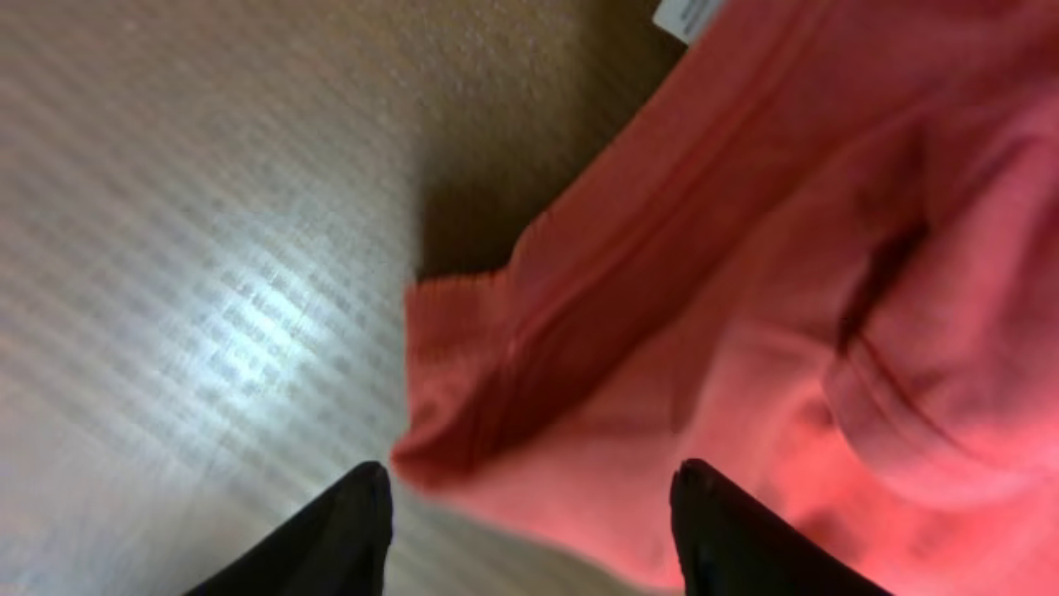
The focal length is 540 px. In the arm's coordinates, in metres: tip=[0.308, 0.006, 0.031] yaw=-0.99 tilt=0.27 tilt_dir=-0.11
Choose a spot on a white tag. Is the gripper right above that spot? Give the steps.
White tag: pixel (685, 25)
Where the gripper would land: (503, 402)
Offset right in the image ≈ 0.043 m
Offset up in the image ≈ 0.087 m
Image right, in the arm's axes = (cos(yaw), sin(yaw)) = (cos(-0.99), sin(-0.99)) = (0.549, -0.836)
Image up, in the arm's axes = (-sin(yaw), cos(yaw)) = (0.836, 0.549)
Move = offset right × image right + offset up × image up = 0.043 × (0.549, -0.836) + 0.087 × (0.836, 0.549) = (0.096, 0.012) m
Target = tip + move = (0.308, 0.006) + (0.096, 0.012) = (0.404, 0.018) m
Length of the move = √(0.096² + 0.012²) = 0.097 m
Lined up (within 0.02 m)? 0.097 ≥ 0.02, so no
